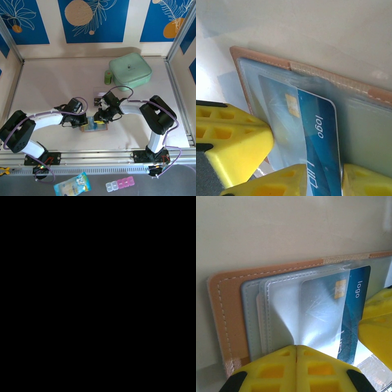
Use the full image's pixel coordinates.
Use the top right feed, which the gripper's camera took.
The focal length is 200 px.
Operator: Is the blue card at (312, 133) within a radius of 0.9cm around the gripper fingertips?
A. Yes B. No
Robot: B
